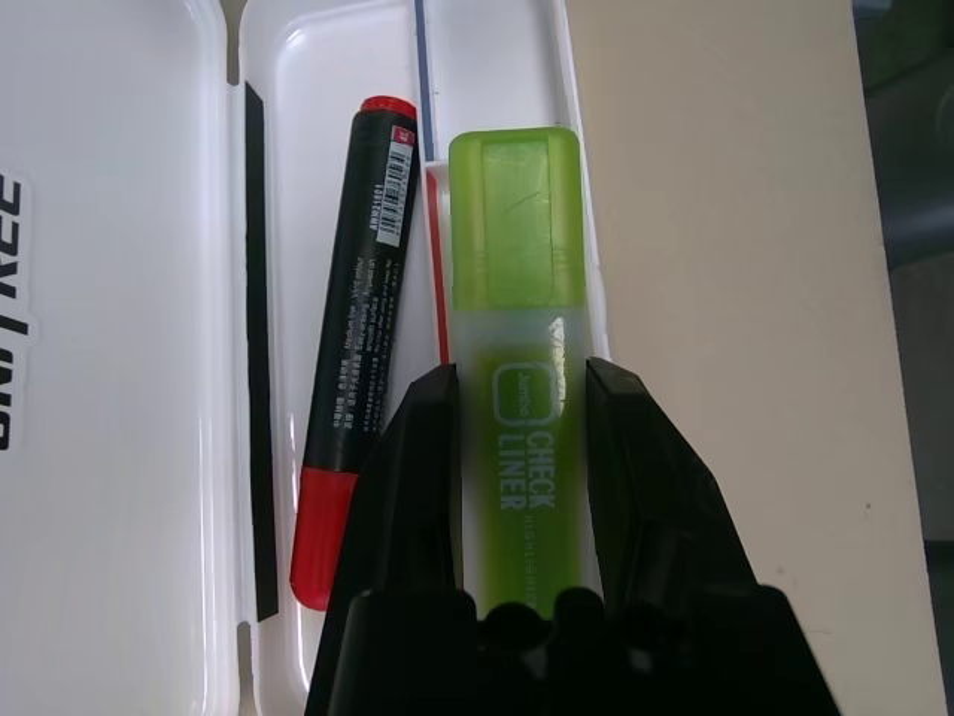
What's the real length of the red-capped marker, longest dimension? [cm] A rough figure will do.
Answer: Taking its longest dimension, the red-capped marker measures about 13 centimetres.
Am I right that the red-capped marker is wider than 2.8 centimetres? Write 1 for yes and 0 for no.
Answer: 0
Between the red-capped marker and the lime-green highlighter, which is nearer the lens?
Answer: For the lime-green highlighter versus the red-capped marker, closer to the camera is the lime-green highlighter.
